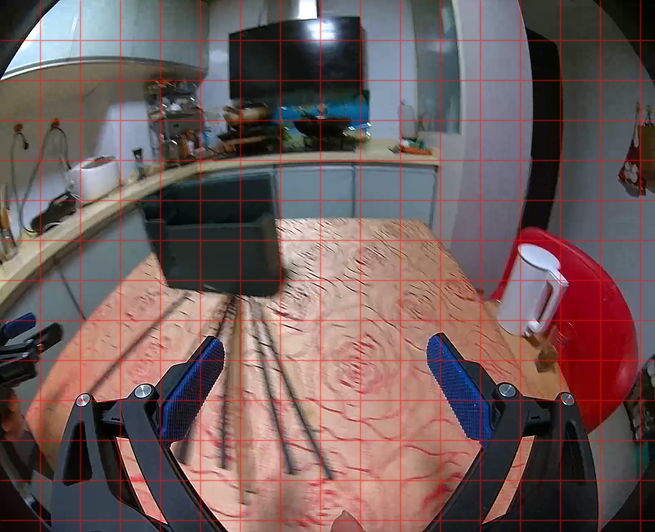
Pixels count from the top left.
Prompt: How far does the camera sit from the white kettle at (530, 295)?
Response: About 477 mm

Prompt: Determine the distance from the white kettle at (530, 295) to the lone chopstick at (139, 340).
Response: About 804 mm

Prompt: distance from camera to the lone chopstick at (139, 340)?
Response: About 272 mm

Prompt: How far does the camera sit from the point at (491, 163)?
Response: About 707 mm

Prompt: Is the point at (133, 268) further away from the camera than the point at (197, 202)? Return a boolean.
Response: True

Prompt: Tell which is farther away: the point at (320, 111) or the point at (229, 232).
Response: The point at (320, 111)

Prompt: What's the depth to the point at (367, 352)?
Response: About 266 mm

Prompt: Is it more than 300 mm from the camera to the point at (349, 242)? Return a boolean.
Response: True

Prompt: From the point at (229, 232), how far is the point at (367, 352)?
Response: About 220 mm

